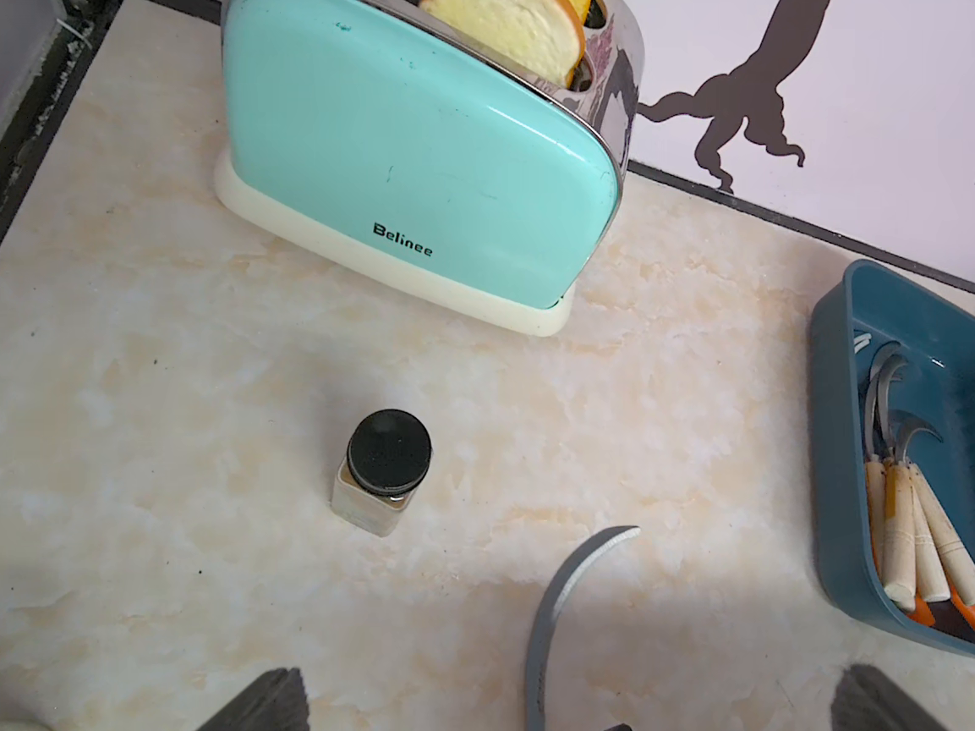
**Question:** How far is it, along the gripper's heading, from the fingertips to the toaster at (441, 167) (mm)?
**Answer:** 293 mm

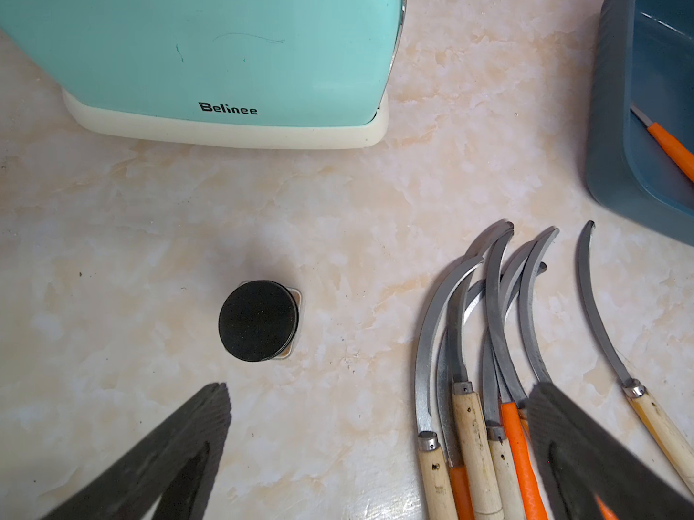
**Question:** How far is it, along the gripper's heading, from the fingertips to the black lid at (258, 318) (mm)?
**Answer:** 75 mm

